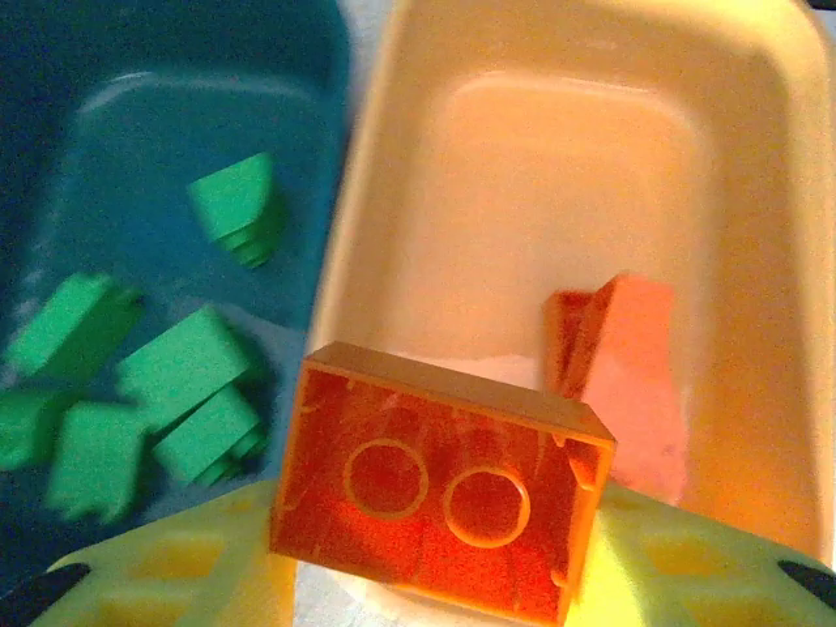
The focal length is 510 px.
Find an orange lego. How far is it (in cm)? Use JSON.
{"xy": [442, 483], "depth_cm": 8.4}
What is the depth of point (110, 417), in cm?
20.3
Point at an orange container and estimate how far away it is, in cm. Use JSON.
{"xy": [546, 146], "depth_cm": 24.0}
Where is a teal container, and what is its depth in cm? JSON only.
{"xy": [132, 98], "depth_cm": 25.1}
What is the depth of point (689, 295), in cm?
22.0
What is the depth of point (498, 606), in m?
0.077
